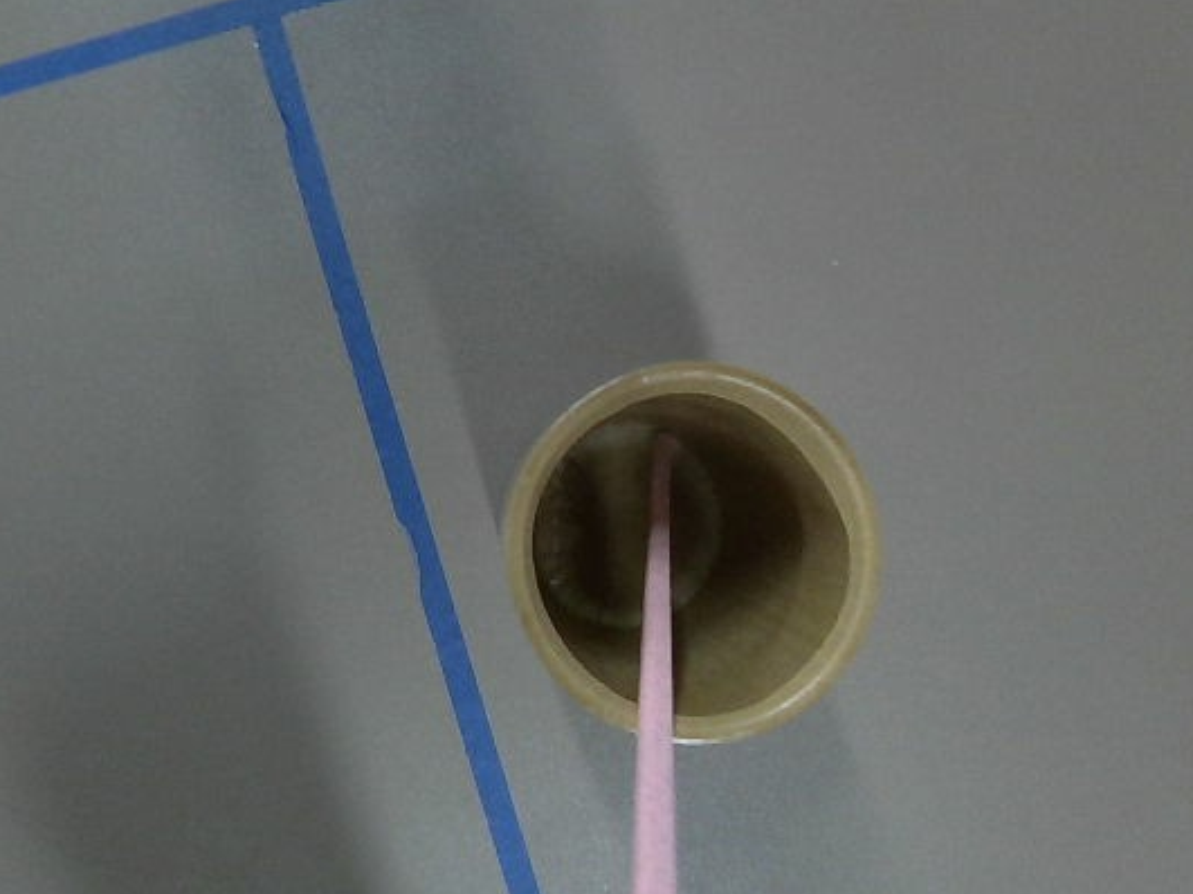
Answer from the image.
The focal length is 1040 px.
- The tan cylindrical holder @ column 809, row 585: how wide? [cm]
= 8.0
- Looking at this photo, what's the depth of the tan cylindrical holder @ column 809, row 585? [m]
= 0.254
